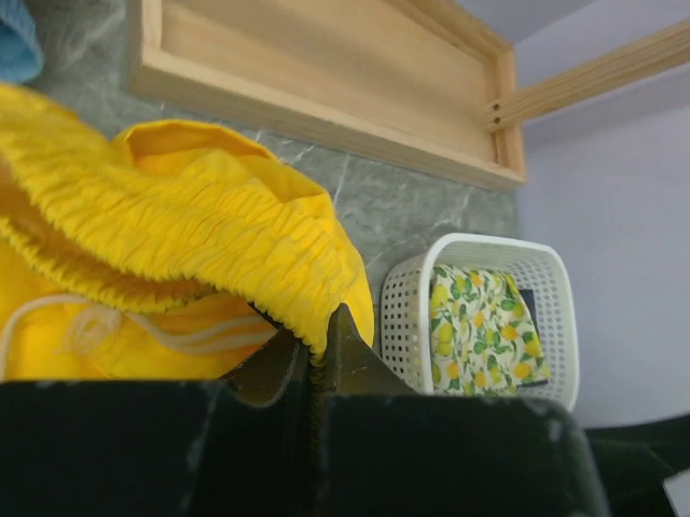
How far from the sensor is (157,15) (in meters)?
0.31

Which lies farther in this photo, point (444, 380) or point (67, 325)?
point (444, 380)

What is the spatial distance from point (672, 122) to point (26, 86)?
772 mm

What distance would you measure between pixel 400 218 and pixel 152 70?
321 millimetres

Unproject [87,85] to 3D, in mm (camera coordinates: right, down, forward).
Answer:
(-195, -134, 318)

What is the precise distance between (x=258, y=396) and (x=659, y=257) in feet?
2.37

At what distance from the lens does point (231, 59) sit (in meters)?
0.39

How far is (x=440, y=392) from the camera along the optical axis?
0.47 meters

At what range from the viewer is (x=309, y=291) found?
118 millimetres

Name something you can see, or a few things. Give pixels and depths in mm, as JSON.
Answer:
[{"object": "white basket", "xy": [404, 312], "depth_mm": 437}]

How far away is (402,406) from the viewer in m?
0.03

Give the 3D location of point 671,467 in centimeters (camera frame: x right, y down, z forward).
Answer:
(15.8, 10.0, 20.2)

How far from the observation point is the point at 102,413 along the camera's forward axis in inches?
1.28

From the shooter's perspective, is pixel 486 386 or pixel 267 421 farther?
pixel 486 386

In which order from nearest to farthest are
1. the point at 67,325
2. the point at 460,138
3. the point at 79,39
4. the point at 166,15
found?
the point at 67,325
the point at 79,39
the point at 166,15
the point at 460,138

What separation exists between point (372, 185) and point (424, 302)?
6.69 inches

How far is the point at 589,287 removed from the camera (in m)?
0.68

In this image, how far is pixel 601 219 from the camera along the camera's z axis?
2.209 feet
